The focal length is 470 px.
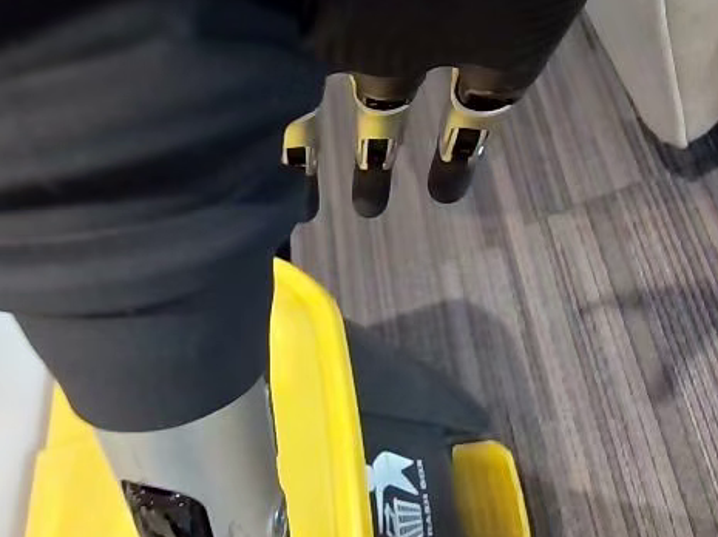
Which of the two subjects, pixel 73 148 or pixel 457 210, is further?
pixel 457 210

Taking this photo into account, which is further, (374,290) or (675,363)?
(374,290)

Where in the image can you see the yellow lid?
(331,423)

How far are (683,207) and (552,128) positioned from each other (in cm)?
19.8

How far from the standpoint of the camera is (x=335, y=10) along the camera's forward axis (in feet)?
0.18

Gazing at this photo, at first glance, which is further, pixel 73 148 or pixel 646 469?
pixel 646 469

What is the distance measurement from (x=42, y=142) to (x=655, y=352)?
2.010 feet

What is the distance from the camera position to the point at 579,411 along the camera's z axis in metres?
0.55

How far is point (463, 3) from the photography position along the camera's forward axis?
0.217 ft

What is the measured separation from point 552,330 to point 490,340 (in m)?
0.07

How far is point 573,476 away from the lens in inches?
20.73

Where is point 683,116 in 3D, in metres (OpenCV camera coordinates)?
(0.257, -0.120, 0.414)

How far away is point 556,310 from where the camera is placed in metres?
0.60

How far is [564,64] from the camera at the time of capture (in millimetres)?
720

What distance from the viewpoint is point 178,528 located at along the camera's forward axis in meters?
0.06

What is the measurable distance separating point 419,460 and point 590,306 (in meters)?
0.30

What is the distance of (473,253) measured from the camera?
685mm

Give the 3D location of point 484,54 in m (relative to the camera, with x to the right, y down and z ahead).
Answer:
(0.020, -0.034, 0.080)
